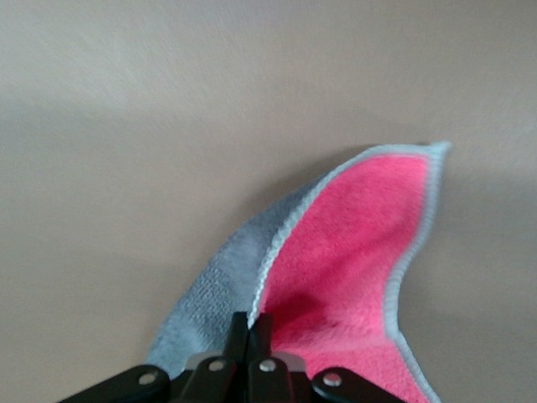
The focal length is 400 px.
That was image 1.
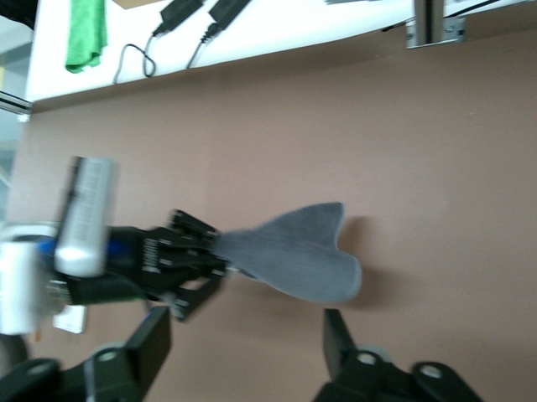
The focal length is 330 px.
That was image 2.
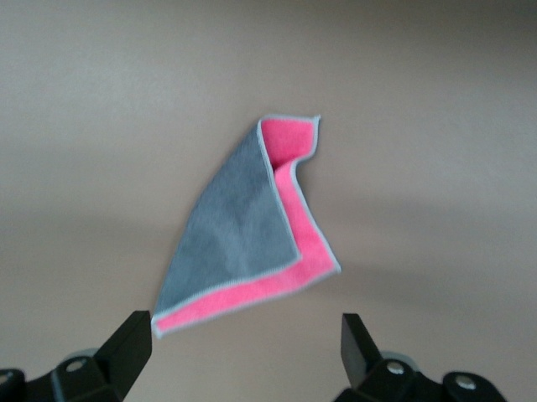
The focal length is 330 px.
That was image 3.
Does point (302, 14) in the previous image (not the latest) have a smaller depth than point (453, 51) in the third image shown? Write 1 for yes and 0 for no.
0

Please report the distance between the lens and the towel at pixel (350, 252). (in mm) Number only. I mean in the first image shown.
184

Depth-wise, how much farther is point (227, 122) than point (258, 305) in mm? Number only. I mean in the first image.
38

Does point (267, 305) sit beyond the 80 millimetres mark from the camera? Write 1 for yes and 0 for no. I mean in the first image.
1

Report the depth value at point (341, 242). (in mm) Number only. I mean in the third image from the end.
181

